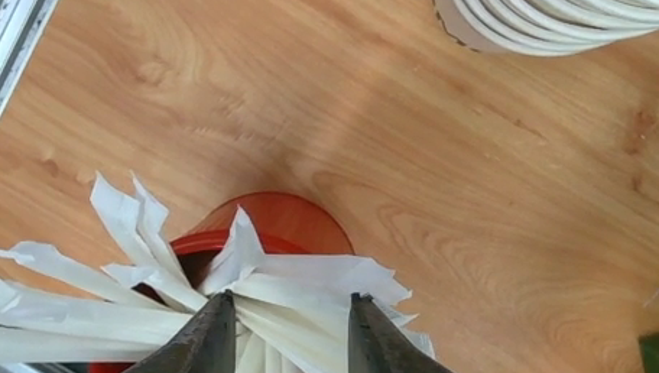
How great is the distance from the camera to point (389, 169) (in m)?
0.367

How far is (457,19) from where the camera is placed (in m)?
0.284

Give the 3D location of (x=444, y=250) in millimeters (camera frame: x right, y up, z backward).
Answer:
(67, -38, -371)

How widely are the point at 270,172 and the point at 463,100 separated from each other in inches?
4.61

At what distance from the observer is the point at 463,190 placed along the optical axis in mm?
367

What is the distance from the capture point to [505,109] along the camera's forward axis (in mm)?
363

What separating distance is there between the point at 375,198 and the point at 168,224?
0.408 feet

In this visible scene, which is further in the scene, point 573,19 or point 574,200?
point 574,200

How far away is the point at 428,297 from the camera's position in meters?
0.373

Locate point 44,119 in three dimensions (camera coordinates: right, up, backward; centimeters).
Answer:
(-17.0, 4.0, -36.6)

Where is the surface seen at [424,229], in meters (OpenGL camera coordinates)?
(0.055, -0.026, -0.370)

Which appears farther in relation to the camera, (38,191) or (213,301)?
(38,191)

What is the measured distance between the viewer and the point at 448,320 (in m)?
0.374

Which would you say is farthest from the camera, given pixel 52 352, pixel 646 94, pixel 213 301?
pixel 646 94

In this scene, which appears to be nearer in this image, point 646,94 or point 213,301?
point 213,301

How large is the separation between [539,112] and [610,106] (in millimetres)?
39

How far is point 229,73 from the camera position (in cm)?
36.3

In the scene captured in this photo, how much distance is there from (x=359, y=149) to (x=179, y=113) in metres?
0.106

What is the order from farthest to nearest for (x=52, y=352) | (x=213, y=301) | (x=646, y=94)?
1. (x=646, y=94)
2. (x=52, y=352)
3. (x=213, y=301)

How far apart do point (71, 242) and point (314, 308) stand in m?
0.259

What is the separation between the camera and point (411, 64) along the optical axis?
1.186 ft

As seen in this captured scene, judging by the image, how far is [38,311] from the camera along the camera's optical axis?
0.172 metres

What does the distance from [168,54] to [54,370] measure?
211 millimetres
